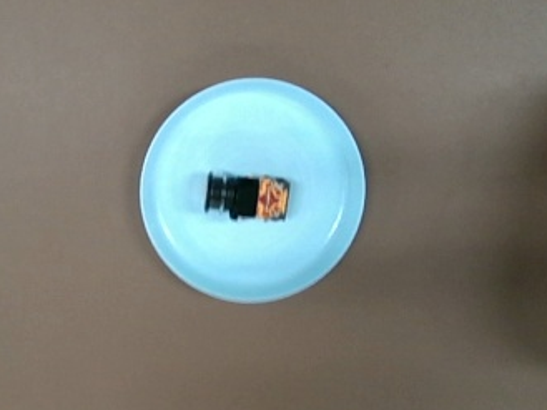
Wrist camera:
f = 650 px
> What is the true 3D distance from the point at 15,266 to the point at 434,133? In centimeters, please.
That's roughly 37.6 cm.
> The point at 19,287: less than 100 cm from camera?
Yes.
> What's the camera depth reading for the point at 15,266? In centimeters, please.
I'd say 53.8 cm.
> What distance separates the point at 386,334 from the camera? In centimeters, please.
It's roughly 58.8 cm from the lens.
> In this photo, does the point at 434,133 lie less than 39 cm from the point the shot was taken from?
No.
